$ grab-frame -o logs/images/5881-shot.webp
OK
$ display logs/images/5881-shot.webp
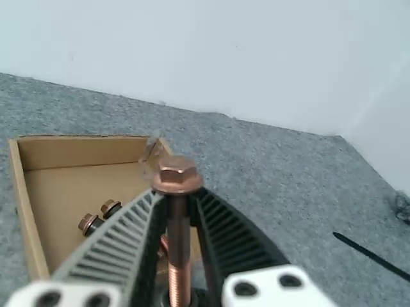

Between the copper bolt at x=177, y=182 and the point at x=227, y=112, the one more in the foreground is the copper bolt at x=177, y=182.
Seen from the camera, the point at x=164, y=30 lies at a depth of 462 mm.
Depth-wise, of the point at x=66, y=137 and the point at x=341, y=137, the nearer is the point at x=66, y=137.
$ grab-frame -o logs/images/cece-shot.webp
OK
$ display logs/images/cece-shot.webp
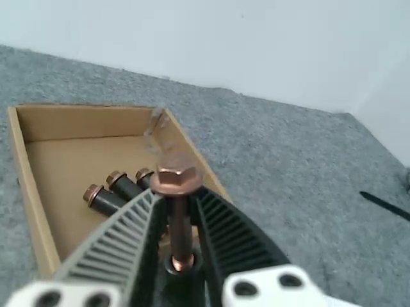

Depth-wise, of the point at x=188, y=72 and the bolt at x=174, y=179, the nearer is the bolt at x=174, y=179.
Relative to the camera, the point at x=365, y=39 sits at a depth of 626 mm.
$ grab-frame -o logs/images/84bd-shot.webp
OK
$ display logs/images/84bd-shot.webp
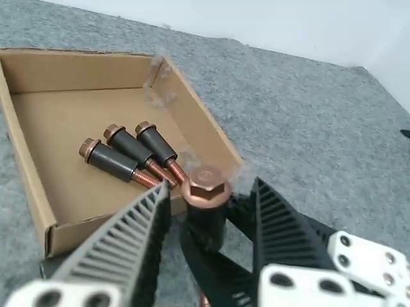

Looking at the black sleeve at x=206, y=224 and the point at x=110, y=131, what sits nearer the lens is the black sleeve at x=206, y=224.
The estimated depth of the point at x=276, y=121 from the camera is 429 mm.
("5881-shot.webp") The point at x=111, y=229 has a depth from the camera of 99 mm.
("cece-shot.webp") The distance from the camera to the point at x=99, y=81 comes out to 450 mm.
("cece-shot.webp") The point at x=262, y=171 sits 437 mm from the camera.
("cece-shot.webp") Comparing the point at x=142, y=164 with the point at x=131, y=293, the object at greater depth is the point at x=142, y=164.
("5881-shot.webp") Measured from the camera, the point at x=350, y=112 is 771 mm away.
